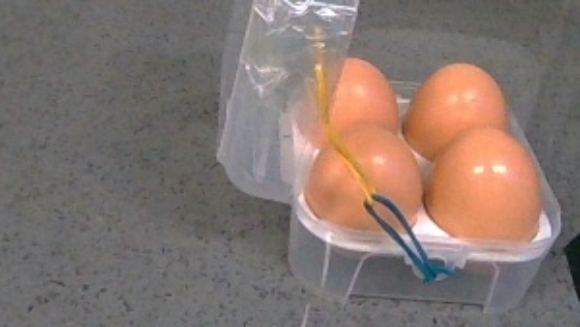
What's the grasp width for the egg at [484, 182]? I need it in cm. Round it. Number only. 4
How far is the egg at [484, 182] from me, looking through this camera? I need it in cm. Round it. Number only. 27
